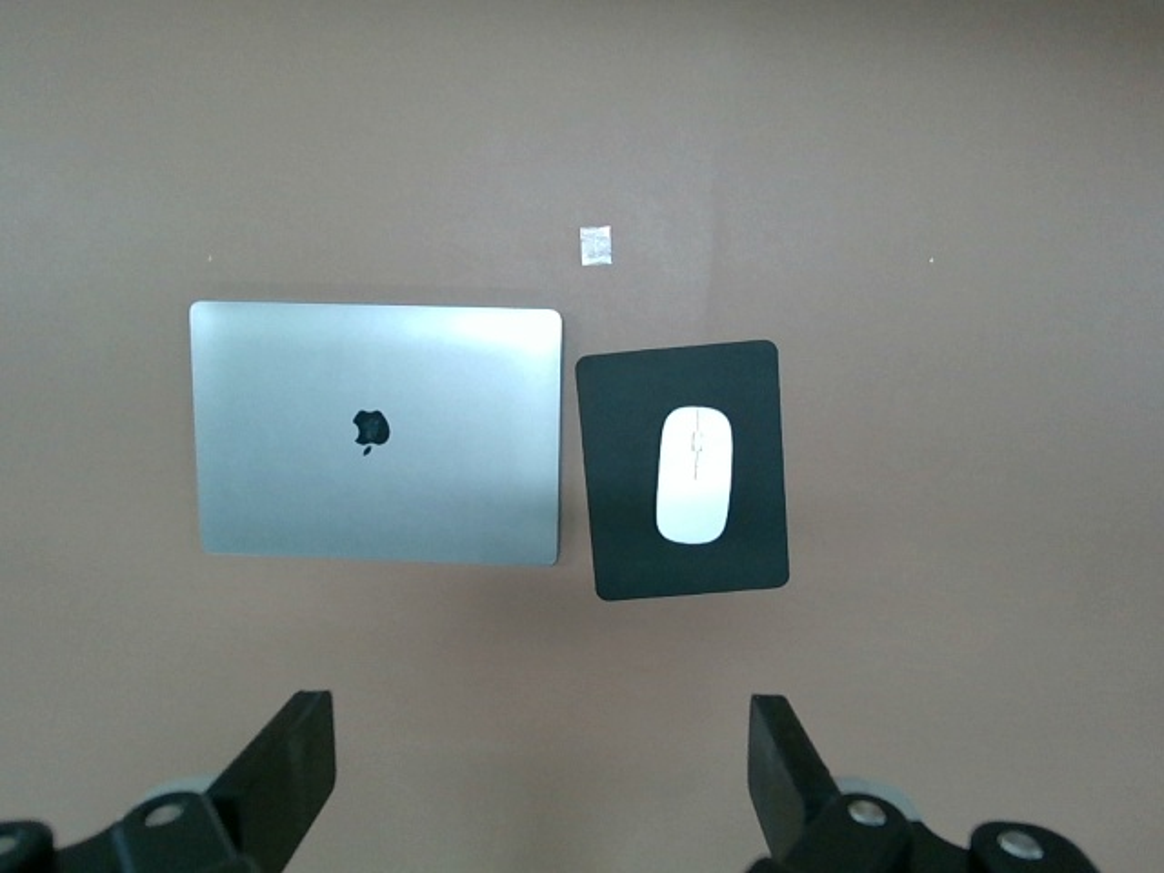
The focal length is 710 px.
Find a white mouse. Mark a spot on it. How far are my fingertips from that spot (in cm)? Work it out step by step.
Where the fingertips would meet: pixel (543, 710), depth ≈ 16.4 cm
White mouse: pixel (693, 495), depth ≈ 58.5 cm
Ahead = object depth - fingertip depth = 58.5 - 16.4 = 42.1 cm
Right of the fingertips ≈ 9.8 cm
Down from the fingertips ≈ -2.0 cm
Straight-line distance = sqrt(ahead^2 + right^2 + down^2) = sqrt(42.1^2 + 9.8^2 + (-2.0)^2) = 43.3 cm
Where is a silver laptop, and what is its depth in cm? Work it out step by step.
Position in the image: (366, 431)
Edges: (194, 429), (558, 436)
Apparent span = sqrt((558 - 194)^2 + (436 - 429)^2) = 364 px
Physical span ≈ 30.5 cm
Depth = focal length * physical span / apparent span = 710 * 30.5 / 364 = 59.5 cm
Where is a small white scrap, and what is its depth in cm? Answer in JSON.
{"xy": [595, 237], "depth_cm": 56.0}
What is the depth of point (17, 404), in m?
0.599
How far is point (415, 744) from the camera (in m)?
0.627
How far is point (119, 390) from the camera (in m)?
0.593
